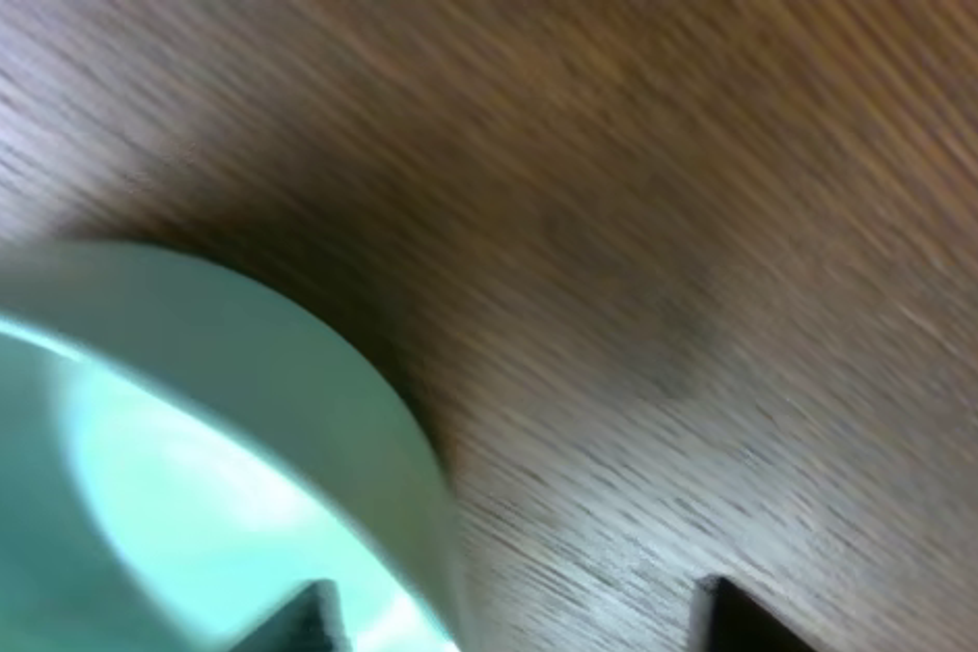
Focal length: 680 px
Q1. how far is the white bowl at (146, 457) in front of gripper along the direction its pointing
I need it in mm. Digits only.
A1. 27

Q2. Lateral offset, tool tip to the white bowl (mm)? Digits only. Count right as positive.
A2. -65

